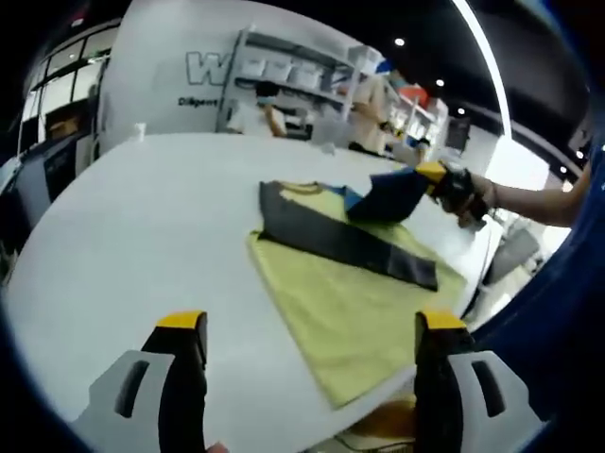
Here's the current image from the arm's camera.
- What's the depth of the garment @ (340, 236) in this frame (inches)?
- 13.6 in
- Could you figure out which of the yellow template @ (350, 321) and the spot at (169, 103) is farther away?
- the spot at (169, 103)
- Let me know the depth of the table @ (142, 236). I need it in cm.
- 21.9 cm
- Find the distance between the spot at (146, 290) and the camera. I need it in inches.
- 6.3 in
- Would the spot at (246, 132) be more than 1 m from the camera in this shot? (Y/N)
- Y
